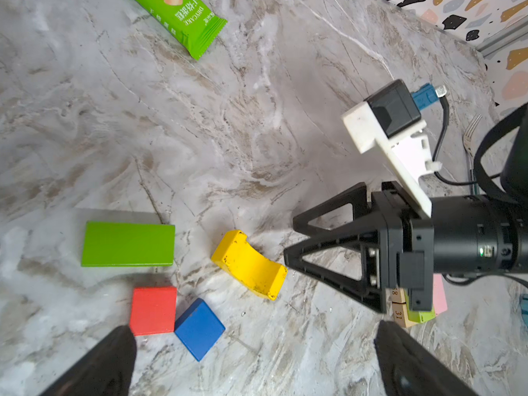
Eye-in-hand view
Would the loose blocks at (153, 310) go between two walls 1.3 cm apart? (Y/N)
N.

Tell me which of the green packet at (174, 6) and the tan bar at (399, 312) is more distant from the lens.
tan bar

